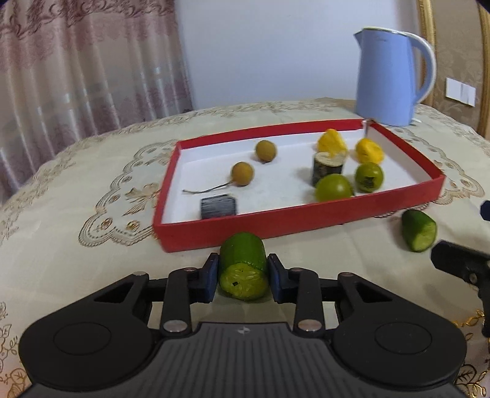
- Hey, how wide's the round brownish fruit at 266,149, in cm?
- roughly 2.8 cm
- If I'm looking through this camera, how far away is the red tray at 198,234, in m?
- roughly 0.179 m
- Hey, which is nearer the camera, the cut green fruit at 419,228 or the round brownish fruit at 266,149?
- the cut green fruit
